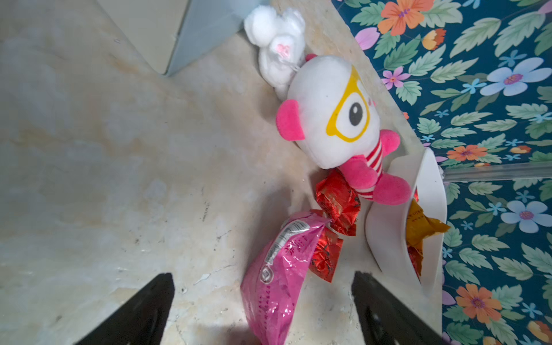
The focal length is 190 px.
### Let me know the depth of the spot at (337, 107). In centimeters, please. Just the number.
18.0

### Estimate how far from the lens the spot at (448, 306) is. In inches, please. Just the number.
23.9

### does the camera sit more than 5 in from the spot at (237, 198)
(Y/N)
Y

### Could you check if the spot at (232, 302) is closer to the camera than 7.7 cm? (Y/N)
N

